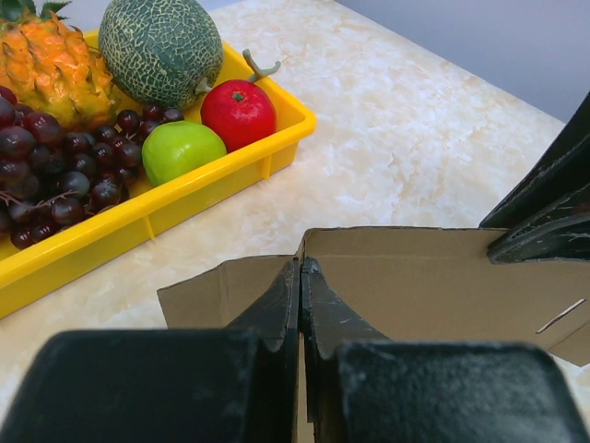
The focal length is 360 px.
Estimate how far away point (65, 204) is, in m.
0.255
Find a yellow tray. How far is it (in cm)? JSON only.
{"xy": [33, 271], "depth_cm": 24.1}
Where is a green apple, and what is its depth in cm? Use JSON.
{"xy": [179, 147], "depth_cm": 29.7}
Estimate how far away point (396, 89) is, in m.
0.526
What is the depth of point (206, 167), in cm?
29.2
